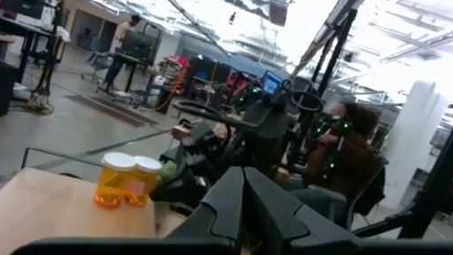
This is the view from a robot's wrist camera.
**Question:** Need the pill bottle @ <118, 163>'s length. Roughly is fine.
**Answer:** 0.08 m

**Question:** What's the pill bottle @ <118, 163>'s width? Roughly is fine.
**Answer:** 0.04 m

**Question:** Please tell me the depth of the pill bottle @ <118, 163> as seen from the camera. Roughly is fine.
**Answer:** 0.41 m

